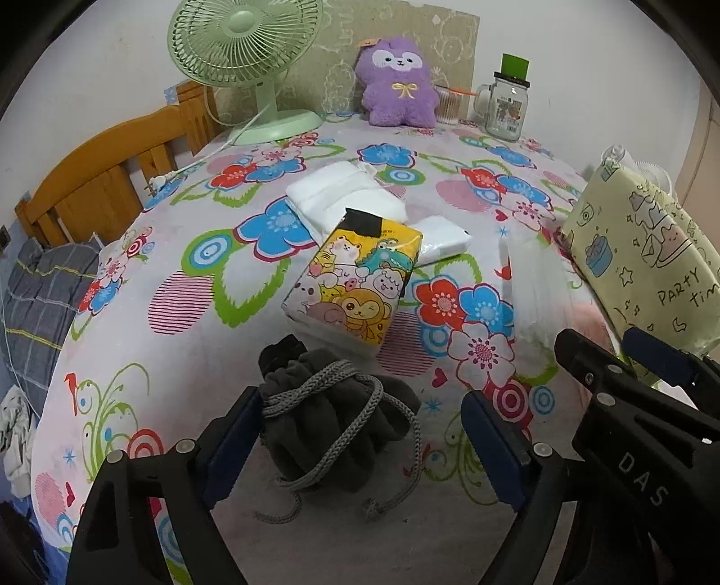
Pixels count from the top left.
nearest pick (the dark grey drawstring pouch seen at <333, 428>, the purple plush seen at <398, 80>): The dark grey drawstring pouch
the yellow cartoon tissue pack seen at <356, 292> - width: 0.050 metres
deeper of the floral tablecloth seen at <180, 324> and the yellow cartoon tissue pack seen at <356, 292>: The floral tablecloth
